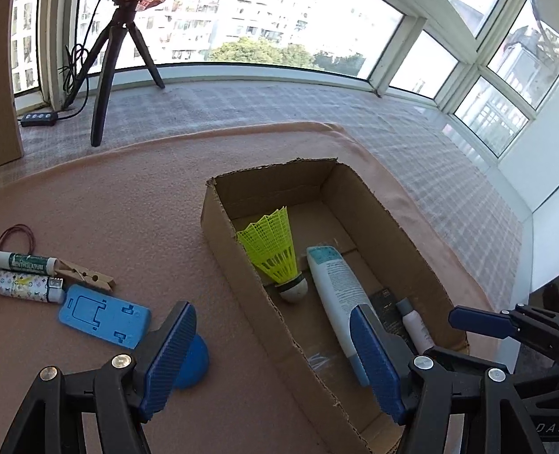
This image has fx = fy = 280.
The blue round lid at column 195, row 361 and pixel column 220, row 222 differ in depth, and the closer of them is the blue round lid at column 195, row 361.
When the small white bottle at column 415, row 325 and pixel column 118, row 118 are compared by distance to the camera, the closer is the small white bottle at column 415, row 325.
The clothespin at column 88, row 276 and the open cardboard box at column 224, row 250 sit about 5 inches from each other.
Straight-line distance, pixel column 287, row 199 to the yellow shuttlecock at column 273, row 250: 4 inches.
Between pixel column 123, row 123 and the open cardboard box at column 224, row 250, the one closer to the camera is the open cardboard box at column 224, row 250.
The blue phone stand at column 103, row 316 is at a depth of 7 inches.
